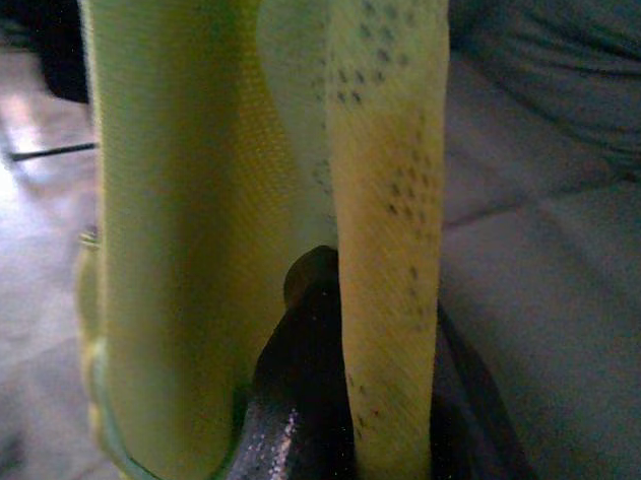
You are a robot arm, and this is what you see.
Of the surface at column 274, row 336 and the surface at column 522, row 40, nearest the camera position is the surface at column 274, row 336.
Measured point to point, the surface at column 522, row 40 and the surface at column 274, row 336 are 98.5cm apart.
Measured from the camera, the farther of the surface at column 4, row 257 and the surface at column 262, row 95 is the surface at column 4, row 257.
